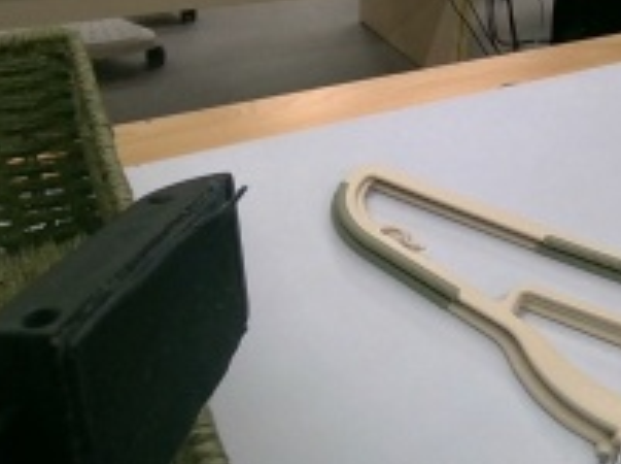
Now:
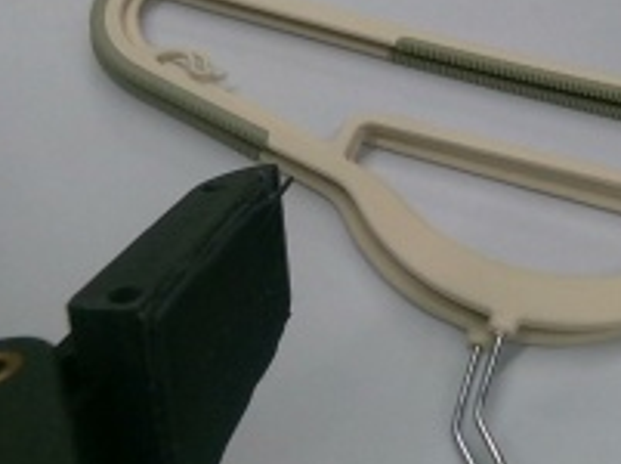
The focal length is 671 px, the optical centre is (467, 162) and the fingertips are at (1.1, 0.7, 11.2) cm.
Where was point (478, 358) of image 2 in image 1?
[605, 462]
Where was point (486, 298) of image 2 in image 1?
[613, 418]
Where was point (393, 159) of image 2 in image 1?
[541, 320]
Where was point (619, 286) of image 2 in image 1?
out of view
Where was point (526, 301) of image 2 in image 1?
out of view
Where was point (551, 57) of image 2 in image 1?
out of view
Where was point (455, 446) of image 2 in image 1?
out of view
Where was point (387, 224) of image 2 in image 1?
[540, 358]
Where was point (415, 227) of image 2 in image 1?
[560, 366]
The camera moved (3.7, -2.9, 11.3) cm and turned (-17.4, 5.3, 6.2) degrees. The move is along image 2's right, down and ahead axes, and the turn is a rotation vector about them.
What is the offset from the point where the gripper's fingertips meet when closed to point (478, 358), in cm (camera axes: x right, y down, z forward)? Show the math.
Same point in image 1: (605, 462)
Lens distortion: small
Corrected for the turn = (605, 462) rotated by (17.4, -5.3, -6.2) degrees = (551, 227)
Shift in y = 227 − 358 = -131 px
Pixels from centre = 227 − 162 = 65 px
Depth = (focal length × move down − pixels from centre × move ahead) ÷ shift = (671 × (-2.9) − 65 × 11.3) ÷ (-131) = (-1945.9 − 734.5) ÷ (-131) = -2680.4 ÷ (-131) = 20.5 cm
Right of the camera = (x − centre x) × depth ÷ focal length = (478 − 467) × 20.5 ÷ 671 = 0.3 cm
Down from the camera = (y − centre y) × depth ÷ focal length = (358 − 162) × 20.5 ÷ 671 = 6.0 cm
Offset = (right, down, depth) − fingertips = (0.3, 6.0, 20.5) − (1.1, 0.7, 11.2) = (-0.8, 5.3, 9.3) cm
Between the fingers? no
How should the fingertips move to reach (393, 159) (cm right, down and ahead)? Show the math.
Same point in image 1: (541, 320)
Lens distortion: small
Corrected for the turn = (541, 320) rotated by (17.4, -5.3, -6.2) degrees = (483, 108)
Shift in x = 483 − 393 = 90 px
Pixels from centre = 483 − 467 = 16 px
Depth = (focal length × move right − pixels from centre × move ahead) ÷ shift = (671 × 3.7 − 16 × 11.3) ÷ 90 = (2482.7 − 180.8) ÷ 90 = 2301.9 ÷ 90 = 25.6 cm
Right of the camera = (x − centre x) × depth ÷ focal length = (393 − 467) × 25.6 ÷ 671 = -2.8 cm
Down from the camera = (y − centre y) × depth ÷ focal length = (159 − 162) × 25.6 ÷ 671 = -0.1 cm
Offset = (right, down, depth) − fingertips = (-2.8, -0.1, 25.6) − (1.1, 0.7, 11.2) = (-3.9, -0.8, 14.4) cm
Between the fingers? no
